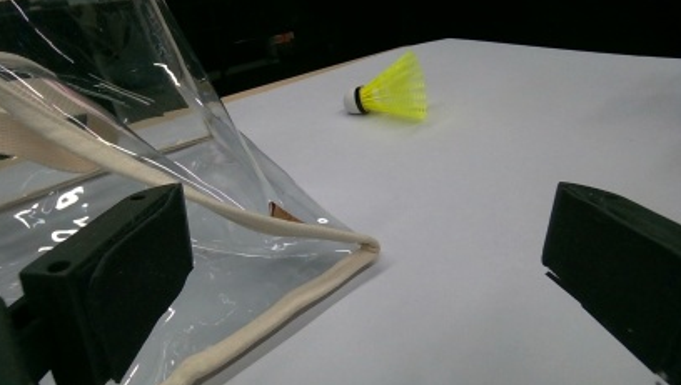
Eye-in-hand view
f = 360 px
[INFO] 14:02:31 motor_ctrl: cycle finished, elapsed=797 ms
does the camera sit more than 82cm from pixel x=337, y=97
no

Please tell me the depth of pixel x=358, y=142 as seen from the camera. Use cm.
32.5

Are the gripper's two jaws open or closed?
Wide open

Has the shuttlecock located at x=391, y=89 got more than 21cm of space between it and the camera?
yes

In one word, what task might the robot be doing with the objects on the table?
Packing

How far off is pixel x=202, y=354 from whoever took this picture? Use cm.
14.6

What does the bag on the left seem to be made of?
It seems to be made of clear plastic with beige fabric trim.

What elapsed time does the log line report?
797 ms

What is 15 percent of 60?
It is 9

